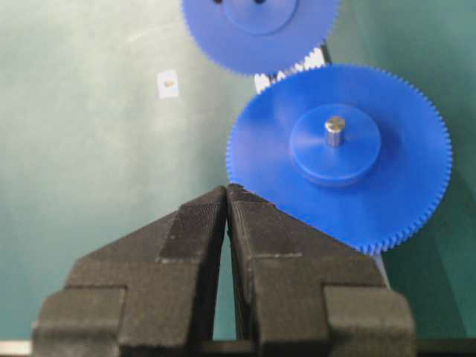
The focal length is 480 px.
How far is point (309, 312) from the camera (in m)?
0.073
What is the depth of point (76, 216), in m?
0.399
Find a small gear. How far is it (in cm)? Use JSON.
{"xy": [362, 175], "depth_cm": 30.6}
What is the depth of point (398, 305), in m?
0.074
